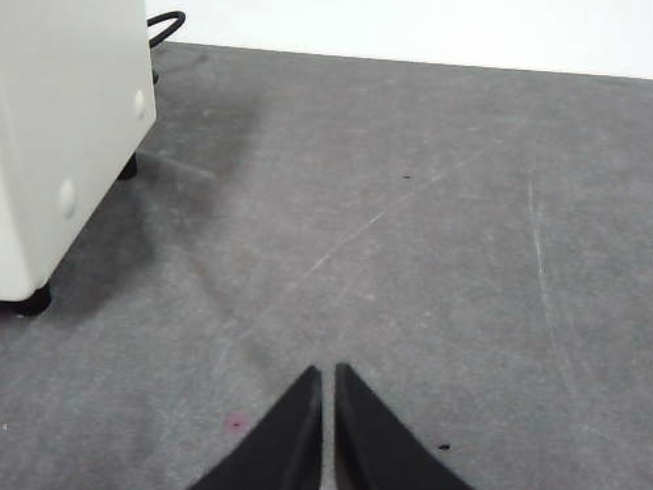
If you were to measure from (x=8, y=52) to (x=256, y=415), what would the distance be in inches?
6.78

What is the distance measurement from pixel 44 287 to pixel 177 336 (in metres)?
0.07

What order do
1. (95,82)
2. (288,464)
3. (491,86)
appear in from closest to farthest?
(288,464) → (95,82) → (491,86)

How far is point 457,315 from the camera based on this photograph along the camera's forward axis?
12.52 inches

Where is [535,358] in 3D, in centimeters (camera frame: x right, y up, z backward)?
(10.3, -5.6, -29.5)

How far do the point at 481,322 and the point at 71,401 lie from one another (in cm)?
20.1

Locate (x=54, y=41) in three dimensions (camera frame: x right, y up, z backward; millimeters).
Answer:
(-117, 88, -256)

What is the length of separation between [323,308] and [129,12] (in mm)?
207

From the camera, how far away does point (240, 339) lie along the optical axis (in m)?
0.29

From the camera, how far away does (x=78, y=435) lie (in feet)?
0.79

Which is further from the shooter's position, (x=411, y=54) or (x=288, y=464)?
(x=411, y=54)

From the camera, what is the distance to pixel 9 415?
9.65 inches

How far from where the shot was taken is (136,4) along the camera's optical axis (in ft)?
1.18

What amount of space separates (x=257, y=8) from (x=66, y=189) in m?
0.44

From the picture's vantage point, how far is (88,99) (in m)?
0.30

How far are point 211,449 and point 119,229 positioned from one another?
0.17 metres

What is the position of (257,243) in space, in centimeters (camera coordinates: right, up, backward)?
(-4.2, 0.1, -36.0)

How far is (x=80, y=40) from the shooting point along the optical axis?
282mm

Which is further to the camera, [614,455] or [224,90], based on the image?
[224,90]

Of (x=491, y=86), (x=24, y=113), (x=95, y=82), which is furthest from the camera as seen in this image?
(x=491, y=86)

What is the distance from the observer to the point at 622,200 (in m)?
0.44

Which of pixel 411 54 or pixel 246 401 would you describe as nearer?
pixel 246 401

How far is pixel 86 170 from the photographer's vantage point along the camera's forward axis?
0.990 feet
